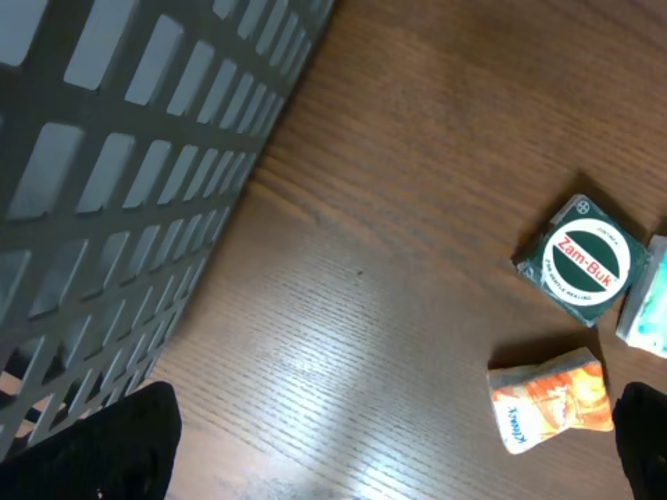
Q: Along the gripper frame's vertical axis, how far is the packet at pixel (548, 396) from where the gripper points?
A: 13.9 cm down
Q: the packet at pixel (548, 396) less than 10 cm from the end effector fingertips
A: no
